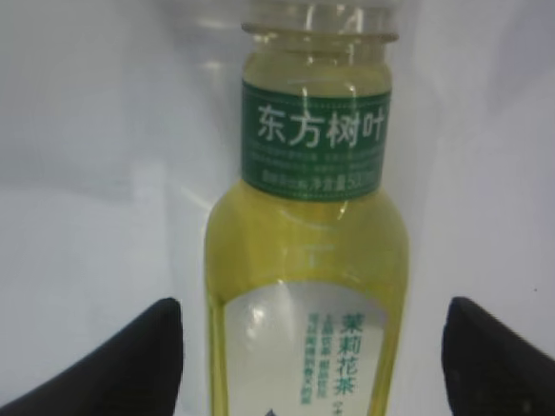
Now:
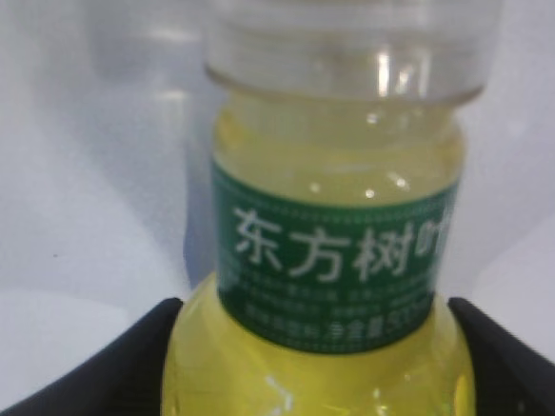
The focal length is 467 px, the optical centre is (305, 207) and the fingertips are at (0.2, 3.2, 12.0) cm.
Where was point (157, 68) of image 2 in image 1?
[205, 45]
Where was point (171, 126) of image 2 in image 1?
[211, 87]
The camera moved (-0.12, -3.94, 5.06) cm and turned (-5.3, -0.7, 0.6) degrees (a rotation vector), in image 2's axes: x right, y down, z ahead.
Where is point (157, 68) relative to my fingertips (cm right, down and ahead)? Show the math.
Match in image 1: (205, 45)
Lens distortion: small
With the camera's turn undone = (205, 45) rotated by (5.3, 0.7, -0.6) degrees = (205, -4)
Parallax in y = -4 - 68 = -72 px
Pixels from centre = -4 - 207 = -211 px
Depth = (focal length * move down - pixels from centre * move ahead) / parallax = (467 * (-3.94) - (-211) * 5.06) / (-72) = (-1839.98 - (-1067.66)) / (-72) = -772.32 / (-72) = 10.7 cm
Right of the camera = (x - centre x) * depth / focal length = (157 - 305) * 10.7 / 467 = -3.4 cm
Down from the camera = (y - centre y) * depth / focal length = (68 - 207) * 10.7 / 467 = -3.2 cm
Offset = (right, down, depth) - fingertips = (-3.4, -3.2, 10.7) - (0.2, 3.2, 12.0) = (-3.6, -6.4, -1.3) cm
Would the fingertips close on that exact spot? no
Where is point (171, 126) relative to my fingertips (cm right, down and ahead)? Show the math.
Match in image 1: (211, 87)
Lens distortion: small
With the camera's turn undone = (211, 87) rotated by (5.3, 0.7, -0.6) degrees = (213, 41)
Parallax in y = 41 - 126 = -85 px
Pixels from centre = 41 - 207 = -166 px
Depth = (focal length * move down - pixels from centre * move ahead) / parallax = (467 * (-3.94) - (-166) * 5.06) / (-85) = (-1839.98 - (-839.96)) / (-85) = -1000.02 / (-85) = 11.8 cm
Right of the camera = (x - centre x) * depth / focal length = (171 - 305) * 11.8 / 467 = -3.4 cm
Down from the camera = (y - centre y) * depth / focal length = (126 - 207) * 11.8 / 467 = -2.0 cm
Offset = (right, down, depth) - fingertips = (-3.4, -2.0, 11.8) - (0.2, 3.2, 12.0) = (-3.6, -5.2, -0.2) cm
Would the fingertips close on that exact spot? no
